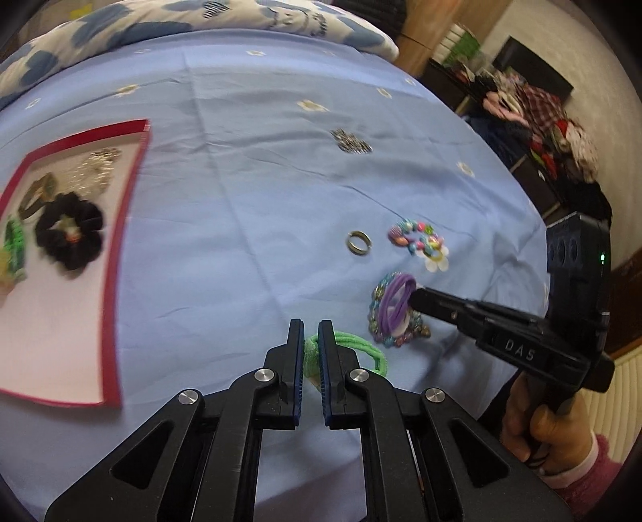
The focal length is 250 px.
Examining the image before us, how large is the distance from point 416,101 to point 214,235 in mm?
708

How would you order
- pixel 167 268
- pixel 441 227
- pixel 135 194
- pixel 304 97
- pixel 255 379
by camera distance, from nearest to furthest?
pixel 255 379 → pixel 167 268 → pixel 135 194 → pixel 441 227 → pixel 304 97

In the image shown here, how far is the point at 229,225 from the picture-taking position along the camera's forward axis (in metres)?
0.196

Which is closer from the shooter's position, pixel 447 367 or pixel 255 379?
pixel 255 379

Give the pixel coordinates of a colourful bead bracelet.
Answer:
[415, 237]

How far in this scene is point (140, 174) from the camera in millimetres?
196

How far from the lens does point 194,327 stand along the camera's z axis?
0.148 meters

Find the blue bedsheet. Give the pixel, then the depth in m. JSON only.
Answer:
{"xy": [249, 209], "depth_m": 0.211}

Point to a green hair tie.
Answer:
(357,347)

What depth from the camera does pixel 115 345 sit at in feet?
0.391

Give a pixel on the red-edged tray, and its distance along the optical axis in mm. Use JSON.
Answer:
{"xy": [120, 225], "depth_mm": 153}

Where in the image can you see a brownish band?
(38, 193)

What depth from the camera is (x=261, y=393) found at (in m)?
0.070

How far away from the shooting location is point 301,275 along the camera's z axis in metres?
0.191

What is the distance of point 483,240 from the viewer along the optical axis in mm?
274

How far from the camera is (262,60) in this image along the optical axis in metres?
0.416

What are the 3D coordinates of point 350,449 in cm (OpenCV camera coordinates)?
(2.6, 11.9, 12.6)

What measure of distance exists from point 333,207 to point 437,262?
125 mm

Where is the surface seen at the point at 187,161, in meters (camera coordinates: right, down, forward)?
(-0.128, -0.108, 0.220)

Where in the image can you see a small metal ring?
(358,242)

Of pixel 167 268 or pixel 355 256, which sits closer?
pixel 167 268

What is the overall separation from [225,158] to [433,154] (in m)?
0.376

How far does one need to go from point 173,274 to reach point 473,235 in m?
0.340
